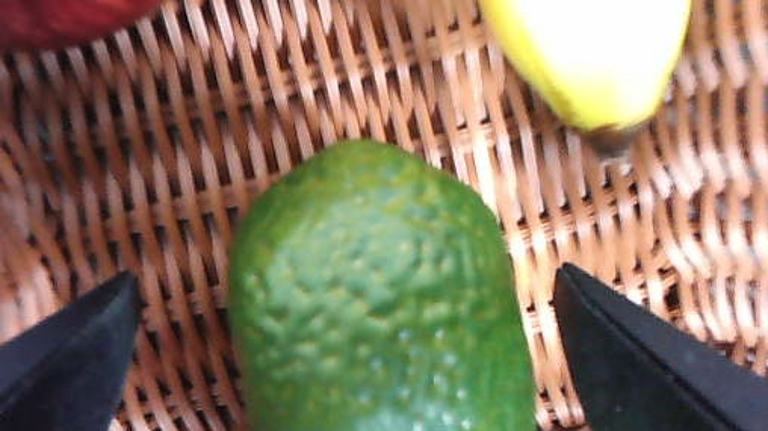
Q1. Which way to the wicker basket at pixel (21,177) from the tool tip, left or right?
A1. I'm going with left.

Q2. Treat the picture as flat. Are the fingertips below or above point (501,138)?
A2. In the picture, the fingertips are below point (501,138).

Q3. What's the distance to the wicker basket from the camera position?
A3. I'd estimate 147 millimeters.

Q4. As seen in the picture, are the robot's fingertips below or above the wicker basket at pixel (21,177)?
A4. The robot's fingertips appear below the wicker basket at pixel (21,177) in the picture.

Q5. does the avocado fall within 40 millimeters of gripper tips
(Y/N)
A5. Y

